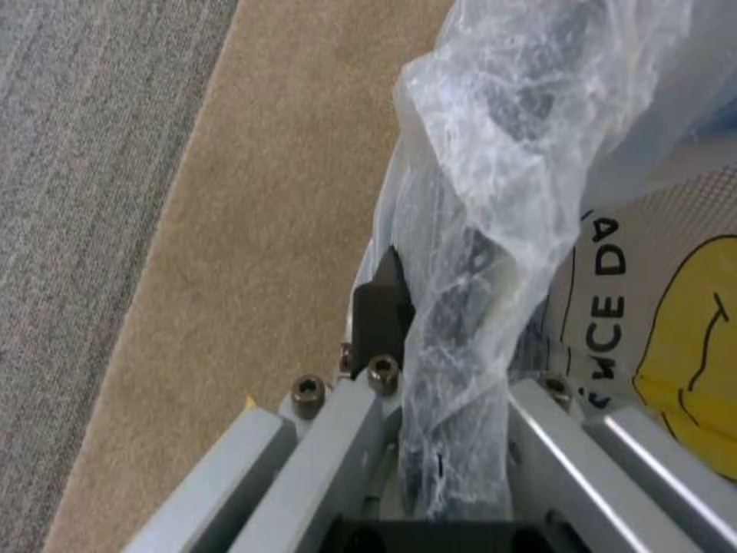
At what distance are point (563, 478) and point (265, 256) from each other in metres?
0.378

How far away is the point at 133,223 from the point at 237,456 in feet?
1.462

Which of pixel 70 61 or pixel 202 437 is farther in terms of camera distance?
pixel 70 61

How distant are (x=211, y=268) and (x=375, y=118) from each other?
0.226 meters

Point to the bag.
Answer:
(491,230)

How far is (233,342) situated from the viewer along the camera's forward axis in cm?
40.1

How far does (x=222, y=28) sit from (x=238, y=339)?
0.302 metres

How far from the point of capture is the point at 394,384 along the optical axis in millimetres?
100

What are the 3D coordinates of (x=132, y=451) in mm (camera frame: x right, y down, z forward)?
(-247, 135, 388)

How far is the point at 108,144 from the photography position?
1.499ft

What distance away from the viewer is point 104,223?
43.9cm

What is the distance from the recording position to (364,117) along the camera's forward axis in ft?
1.436

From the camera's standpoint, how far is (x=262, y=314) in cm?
40.5

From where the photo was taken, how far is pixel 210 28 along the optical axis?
0.477 meters

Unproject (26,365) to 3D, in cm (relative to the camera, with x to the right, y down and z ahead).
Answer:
(-38.4, 7.2, 41.5)

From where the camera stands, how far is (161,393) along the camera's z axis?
0.396m
